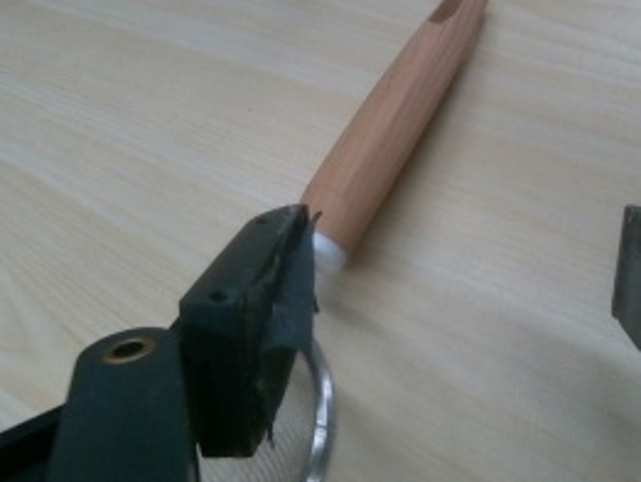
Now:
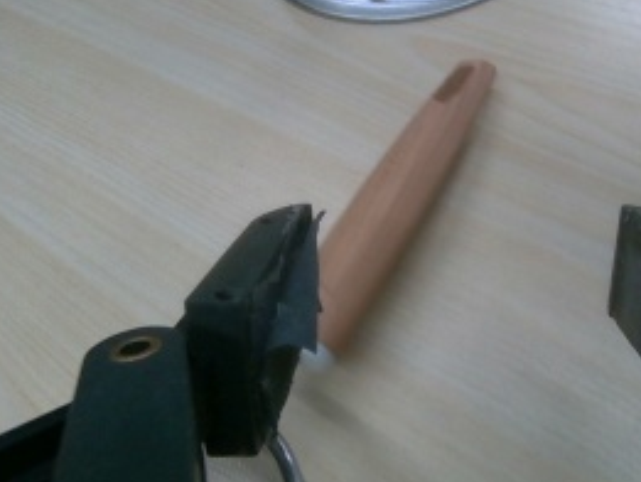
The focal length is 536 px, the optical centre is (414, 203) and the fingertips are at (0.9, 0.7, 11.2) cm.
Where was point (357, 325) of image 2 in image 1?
[363, 236]
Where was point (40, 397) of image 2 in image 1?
[78, 326]
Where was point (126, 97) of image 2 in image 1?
[143, 65]
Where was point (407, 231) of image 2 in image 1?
[407, 148]
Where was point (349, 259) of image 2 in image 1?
[352, 177]
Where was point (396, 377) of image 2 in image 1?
[402, 278]
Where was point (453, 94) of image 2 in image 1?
[448, 16]
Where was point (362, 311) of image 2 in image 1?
[367, 222]
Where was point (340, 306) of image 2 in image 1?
[345, 219]
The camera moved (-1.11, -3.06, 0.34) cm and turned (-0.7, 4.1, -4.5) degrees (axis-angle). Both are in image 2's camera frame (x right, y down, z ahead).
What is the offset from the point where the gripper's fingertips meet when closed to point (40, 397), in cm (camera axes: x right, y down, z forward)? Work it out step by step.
Match in image 1: (78, 326)
Lens distortion: small
With the camera's turn undone = (78, 326) rotated by (0.7, -4.1, 4.5) degrees = (14, 296)
Parallax in y = 296 - 397 = -101 px
Pixels from centre = 296 - 203 = 93 px
Depth = (focal length · move down - pixels from centre · move ahead) / parallax = (536 · (-3.06) - 93 · 0.34) / (-101) = (-1640.16 - 31.62) / (-101) = -1671.78 / (-101) = 16.6 cm
Right of the camera = (x - centre x) · depth / focal length = (40 - 414) · 16.6 / 536 = -11.6 cm
Down from the camera = (y - centre y) · depth / focal length = (397 - 203) · 16.6 / 536 = 6.0 cm
Offset = (right, down, depth) - fingertips = (-11.6, 6.0, 16.6) - (0.9, 0.7, 11.2) = (-12.5, 5.3, 5.4) cm
Between the fingers? no
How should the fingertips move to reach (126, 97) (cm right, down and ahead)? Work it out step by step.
Match in image 1: (143, 65)
Lens distortion: small
With the camera's turn undone = (143, 65) rotated by (0.7, -4.1, 4.5) degrees = (105, 29)
Parallax in y = 29 - 97 = -68 px
Pixels from centre = 29 - 203 = -174 px
Depth = (focal length · move down - pixels from centre · move ahead) / parallax = (536 · (-3.06) - (-174) · 0.34) / (-68) = (-1640.16 - (-59.16)) / (-68) = -1581 / (-68) = 23.2 cm
Right of the camera = (x - centre x) · depth / focal length = (126 - 414) · 23.2 / 536 = -12.5 cm
Down from the camera = (y - centre y) · depth / focal length = (97 - 203) · 23.2 / 536 = -4.6 cm
Offset = (right, down, depth) - fingertips = (-12.5, -4.6, 23.2) - (0.9, 0.7, 11.2) = (-13.4, -5.3, 12.0) cm
Between the fingers? no
